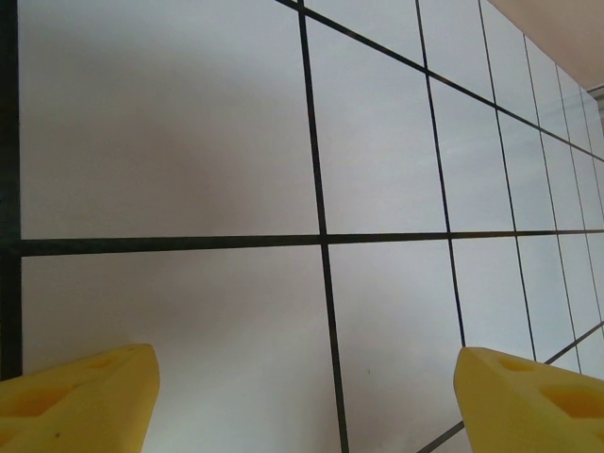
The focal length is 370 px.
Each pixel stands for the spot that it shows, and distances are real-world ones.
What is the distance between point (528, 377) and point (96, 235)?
0.105 m

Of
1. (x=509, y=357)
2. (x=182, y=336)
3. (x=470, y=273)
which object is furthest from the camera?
(x=470, y=273)

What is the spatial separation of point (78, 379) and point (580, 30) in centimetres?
56.2

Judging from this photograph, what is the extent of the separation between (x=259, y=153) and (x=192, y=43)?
0.042 meters

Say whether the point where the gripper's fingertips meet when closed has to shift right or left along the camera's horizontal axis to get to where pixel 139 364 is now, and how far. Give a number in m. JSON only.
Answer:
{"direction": "left", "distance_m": 0.038}

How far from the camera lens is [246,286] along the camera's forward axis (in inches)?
4.89

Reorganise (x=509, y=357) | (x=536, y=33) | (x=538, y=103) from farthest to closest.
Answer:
(x=536, y=33) > (x=538, y=103) > (x=509, y=357)

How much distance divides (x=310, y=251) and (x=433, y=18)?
0.194 metres

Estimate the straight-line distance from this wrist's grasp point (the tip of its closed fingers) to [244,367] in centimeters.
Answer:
3.4

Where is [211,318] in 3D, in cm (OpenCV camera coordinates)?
(-2.7, 2.8, 11.5)

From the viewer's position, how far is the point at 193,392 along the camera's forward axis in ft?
0.354

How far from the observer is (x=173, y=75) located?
0.118m

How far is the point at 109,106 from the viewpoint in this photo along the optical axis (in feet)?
0.340

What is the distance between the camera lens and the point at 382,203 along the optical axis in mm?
178

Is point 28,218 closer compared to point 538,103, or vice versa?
point 28,218

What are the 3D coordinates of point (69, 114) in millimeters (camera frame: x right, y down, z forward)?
(-61, -30, 97)

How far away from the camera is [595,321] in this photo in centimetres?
38.3

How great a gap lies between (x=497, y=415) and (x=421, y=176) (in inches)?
5.77

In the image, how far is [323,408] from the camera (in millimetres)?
138

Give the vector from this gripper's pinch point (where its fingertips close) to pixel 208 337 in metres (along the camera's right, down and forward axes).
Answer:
(-0.029, -0.001, 0.019)

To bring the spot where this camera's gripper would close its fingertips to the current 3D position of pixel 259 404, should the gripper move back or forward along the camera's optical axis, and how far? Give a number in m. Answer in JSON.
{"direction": "forward", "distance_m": 0.027}

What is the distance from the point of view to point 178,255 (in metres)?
0.111

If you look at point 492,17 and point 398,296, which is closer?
point 398,296

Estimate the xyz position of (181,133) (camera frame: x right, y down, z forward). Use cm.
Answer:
(-3.7, -3.0, 11.7)

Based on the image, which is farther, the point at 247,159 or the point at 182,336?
the point at 247,159

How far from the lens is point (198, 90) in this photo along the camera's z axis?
123 mm

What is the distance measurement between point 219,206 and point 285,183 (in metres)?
0.030
